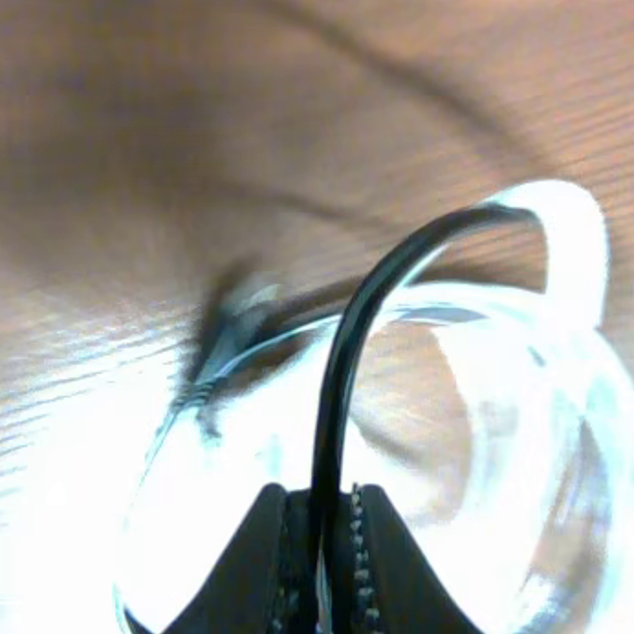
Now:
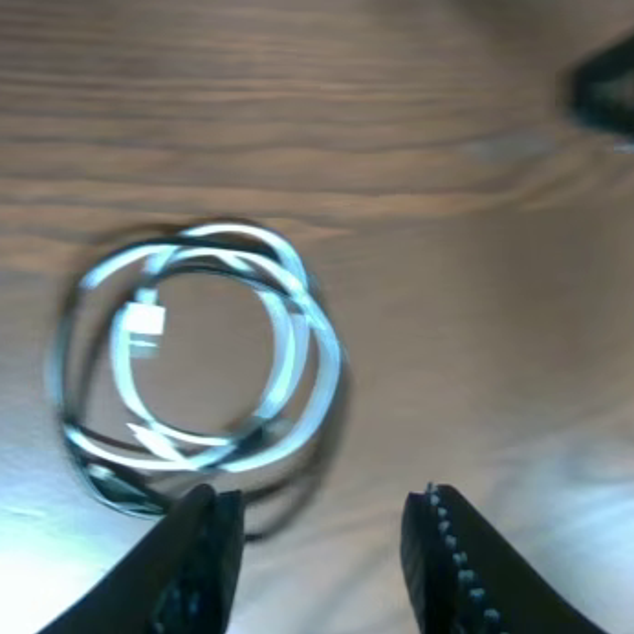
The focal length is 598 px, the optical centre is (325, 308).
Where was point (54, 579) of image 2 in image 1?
out of view
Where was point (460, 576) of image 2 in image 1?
on the gripper
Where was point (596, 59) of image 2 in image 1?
moved
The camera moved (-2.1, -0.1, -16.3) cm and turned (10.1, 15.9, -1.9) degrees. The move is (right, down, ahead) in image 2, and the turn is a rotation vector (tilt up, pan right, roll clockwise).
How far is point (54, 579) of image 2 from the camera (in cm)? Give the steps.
Same point in image 1: out of view, so can't triangulate
Depth ≈ 27.2 cm
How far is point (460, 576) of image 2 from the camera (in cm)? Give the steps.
Same point in image 1: it moves with the camera, so can't triangulate
Depth ≈ 7.1 cm
